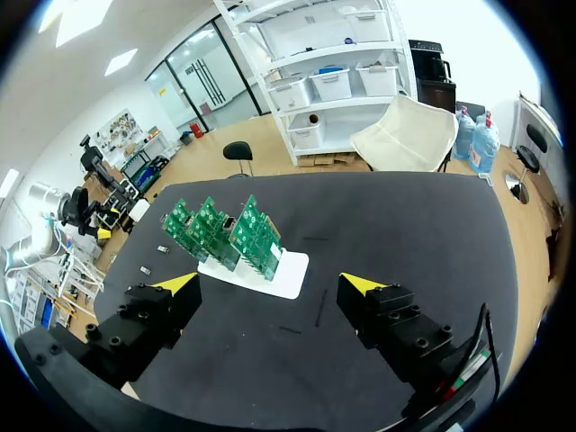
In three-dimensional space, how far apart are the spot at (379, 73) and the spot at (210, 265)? 138.5 centimeters
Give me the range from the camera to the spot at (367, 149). 100.2 centimeters
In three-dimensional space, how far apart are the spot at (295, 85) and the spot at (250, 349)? 142.6 centimeters
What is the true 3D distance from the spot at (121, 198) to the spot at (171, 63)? 308.5 centimeters
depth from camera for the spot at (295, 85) 112.8 centimeters
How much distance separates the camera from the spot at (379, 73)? 86.0 centimeters
